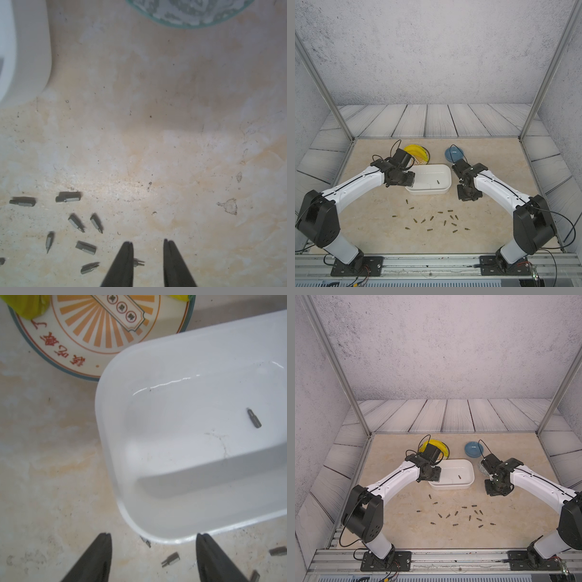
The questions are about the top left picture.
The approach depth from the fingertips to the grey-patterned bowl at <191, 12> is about 9 cm.
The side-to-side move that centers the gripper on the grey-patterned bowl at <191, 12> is 3 cm to the right.
